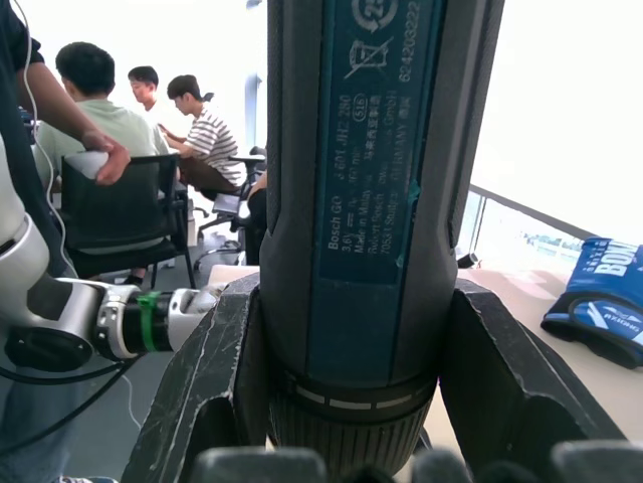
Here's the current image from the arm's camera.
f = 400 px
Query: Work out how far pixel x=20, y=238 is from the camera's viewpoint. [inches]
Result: 12.2 in
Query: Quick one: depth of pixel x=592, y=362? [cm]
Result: 52.0 cm
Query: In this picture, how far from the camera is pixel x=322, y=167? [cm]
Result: 6.0 cm
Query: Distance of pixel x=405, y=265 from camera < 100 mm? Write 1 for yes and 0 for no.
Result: 1
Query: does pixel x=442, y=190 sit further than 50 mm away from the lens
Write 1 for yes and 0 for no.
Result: 1
